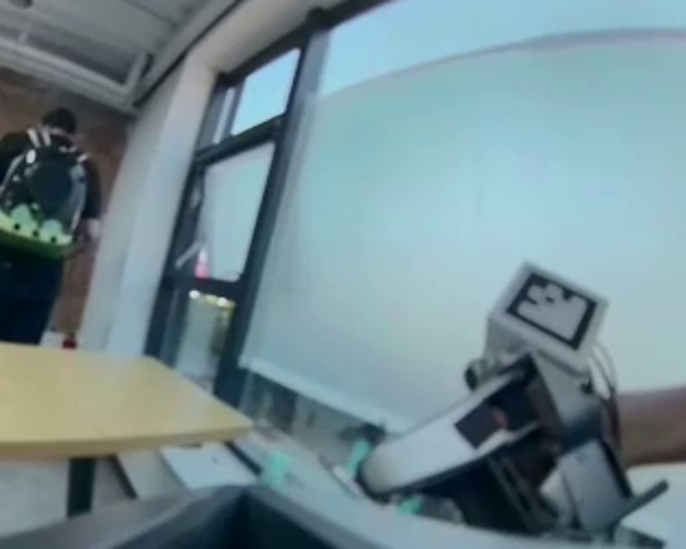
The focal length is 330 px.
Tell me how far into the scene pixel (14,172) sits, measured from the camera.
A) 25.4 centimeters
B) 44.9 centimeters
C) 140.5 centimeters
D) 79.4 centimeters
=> D
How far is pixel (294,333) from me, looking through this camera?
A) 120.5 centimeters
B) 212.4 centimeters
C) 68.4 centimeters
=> A
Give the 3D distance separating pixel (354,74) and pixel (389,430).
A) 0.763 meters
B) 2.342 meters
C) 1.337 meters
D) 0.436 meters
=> C
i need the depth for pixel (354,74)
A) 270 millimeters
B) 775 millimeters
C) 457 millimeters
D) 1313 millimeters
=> D
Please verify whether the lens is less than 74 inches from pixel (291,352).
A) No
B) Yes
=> B
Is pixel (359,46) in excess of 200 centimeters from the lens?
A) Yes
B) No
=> B
